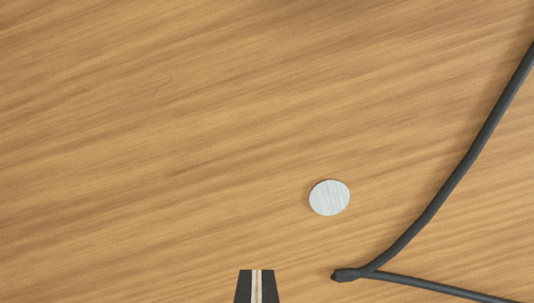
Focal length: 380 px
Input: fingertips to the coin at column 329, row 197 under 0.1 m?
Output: Yes.
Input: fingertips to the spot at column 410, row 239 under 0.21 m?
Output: Yes.
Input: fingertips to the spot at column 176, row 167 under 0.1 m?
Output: Yes.
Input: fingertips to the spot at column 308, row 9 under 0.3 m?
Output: Yes.
